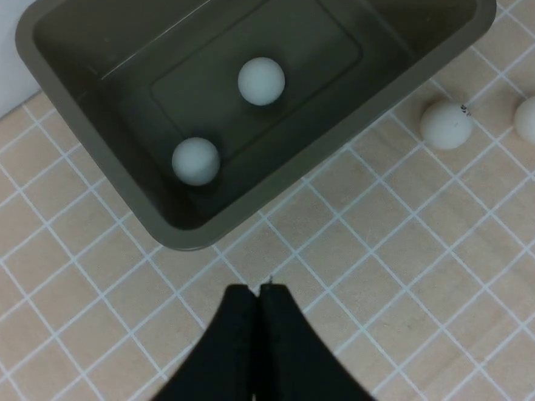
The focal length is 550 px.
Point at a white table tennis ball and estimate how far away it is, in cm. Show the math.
Location: (262, 76)
Opposite edges: (261, 57), (261, 105)
Apparent size = 105 - 57 = 48 px
True size: about 3.9 cm
Distance = focal length * true size / apparent size = 550 * 3.9 / 48 = 44.7 cm
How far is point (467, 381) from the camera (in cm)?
42.3
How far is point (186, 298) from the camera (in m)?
0.44
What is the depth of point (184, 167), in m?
0.44
